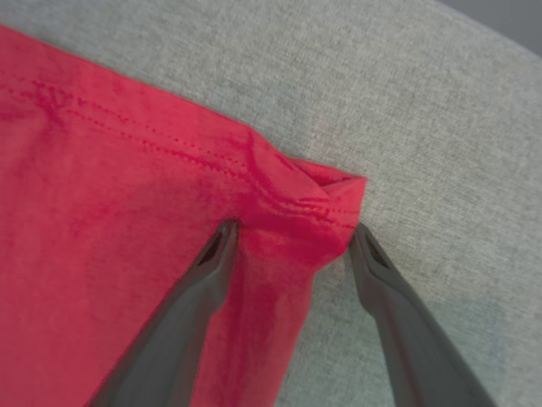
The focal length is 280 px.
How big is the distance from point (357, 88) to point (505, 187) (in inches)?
2.90

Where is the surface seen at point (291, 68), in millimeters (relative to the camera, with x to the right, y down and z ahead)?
(8, -54, 110)

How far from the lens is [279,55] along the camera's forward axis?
110 millimetres

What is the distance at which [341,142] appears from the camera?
0.112 metres

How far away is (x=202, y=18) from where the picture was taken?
11.0 centimetres

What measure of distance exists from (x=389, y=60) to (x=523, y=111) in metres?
0.060

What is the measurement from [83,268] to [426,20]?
0.165 metres

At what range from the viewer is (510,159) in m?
0.109

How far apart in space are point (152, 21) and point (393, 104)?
0.102 meters

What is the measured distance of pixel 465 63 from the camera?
107 mm

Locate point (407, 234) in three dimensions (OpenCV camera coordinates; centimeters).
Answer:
(5.7, 1.3, 11.4)

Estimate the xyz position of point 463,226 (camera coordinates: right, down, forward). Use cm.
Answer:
(8.1, 1.0, 11.2)

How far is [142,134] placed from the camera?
104mm

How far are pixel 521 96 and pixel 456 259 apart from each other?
7.3 cm

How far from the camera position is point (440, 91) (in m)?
0.108

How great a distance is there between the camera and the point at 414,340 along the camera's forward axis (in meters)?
0.062

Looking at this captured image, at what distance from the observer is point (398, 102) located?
0.110 meters

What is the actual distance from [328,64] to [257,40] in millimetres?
30
